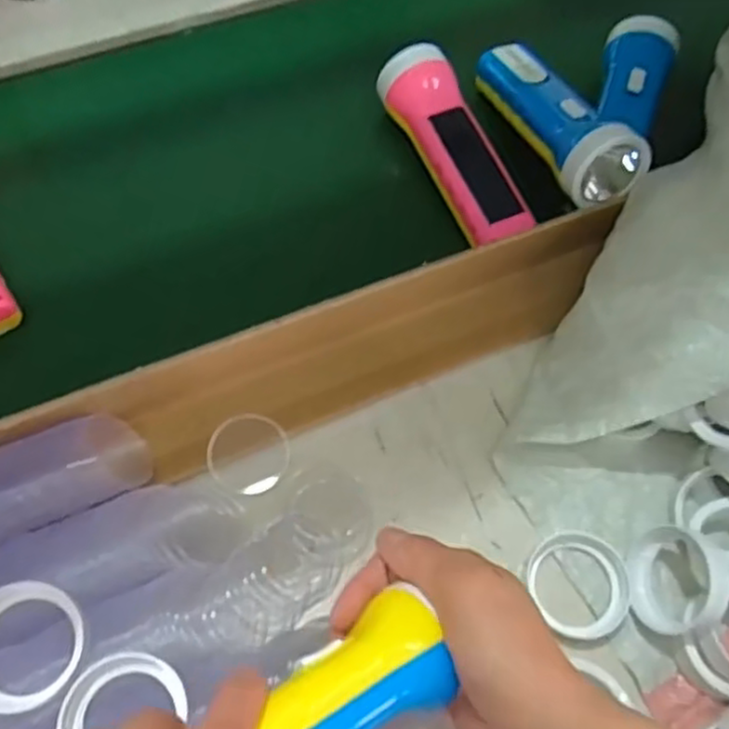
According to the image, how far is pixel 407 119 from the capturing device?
0.503 metres

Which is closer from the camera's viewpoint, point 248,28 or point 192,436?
point 192,436

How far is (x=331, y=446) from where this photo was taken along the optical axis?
1.355 ft

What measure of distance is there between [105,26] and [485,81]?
12.05 inches

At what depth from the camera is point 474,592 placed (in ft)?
0.939

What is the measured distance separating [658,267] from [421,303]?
0.430 feet

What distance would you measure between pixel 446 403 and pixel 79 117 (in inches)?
14.58

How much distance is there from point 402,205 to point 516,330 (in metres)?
0.157

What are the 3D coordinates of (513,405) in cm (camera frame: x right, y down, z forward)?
(8.9, 2.5, 43.1)

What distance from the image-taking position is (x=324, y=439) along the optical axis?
1.359 feet

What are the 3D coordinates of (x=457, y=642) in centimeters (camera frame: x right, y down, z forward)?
(3.7, 11.0, 28.6)

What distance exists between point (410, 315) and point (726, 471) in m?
0.192

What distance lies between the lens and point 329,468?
40.4 cm

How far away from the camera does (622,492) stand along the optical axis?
411 mm

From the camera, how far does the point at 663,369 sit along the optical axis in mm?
373

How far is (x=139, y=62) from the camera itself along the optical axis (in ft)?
1.894

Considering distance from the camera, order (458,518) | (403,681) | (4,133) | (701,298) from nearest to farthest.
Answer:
1. (403,681)
2. (701,298)
3. (458,518)
4. (4,133)

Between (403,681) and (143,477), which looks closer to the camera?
(403,681)

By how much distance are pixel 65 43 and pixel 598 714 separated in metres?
0.586

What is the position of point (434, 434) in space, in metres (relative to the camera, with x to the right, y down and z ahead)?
(0.041, 0.041, 0.416)

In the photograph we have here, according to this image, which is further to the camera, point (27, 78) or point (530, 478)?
point (27, 78)

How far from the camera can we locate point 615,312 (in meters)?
0.392

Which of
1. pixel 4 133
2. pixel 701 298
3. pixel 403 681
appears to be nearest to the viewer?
pixel 403 681
